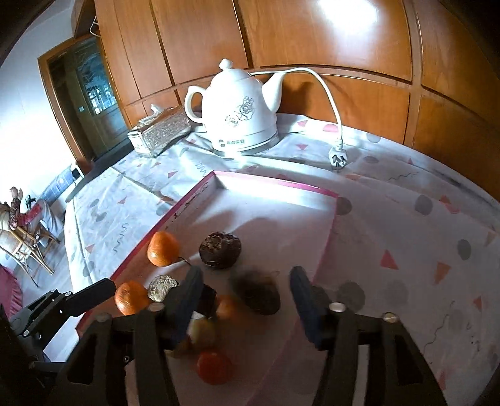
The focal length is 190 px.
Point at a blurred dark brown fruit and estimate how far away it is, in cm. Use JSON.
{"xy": [258, 292], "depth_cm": 15.1}
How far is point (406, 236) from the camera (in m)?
0.174
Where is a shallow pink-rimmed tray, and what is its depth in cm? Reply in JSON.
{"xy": [275, 181], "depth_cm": 23.9}
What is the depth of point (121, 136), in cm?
322.6
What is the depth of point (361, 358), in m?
0.106
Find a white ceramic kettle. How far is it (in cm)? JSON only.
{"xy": [242, 112], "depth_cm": 30.5}
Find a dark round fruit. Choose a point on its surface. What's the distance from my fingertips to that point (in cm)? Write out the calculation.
Where the fingertips would meet: at (247, 270), depth ≈ 12.9 cm
Dark round fruit: at (220, 250), depth ≈ 18.2 cm
Forward = object depth - fingertip depth = 18.2 - 12.9 = 5.3 cm
Right of the fingertips ≈ -2.5 cm
Down from the fingertips ≈ -0.5 cm
Distance = √(forward² + right² + down²) = √(5.3² + (-2.5)² + (-0.5)²) = 5.9 cm
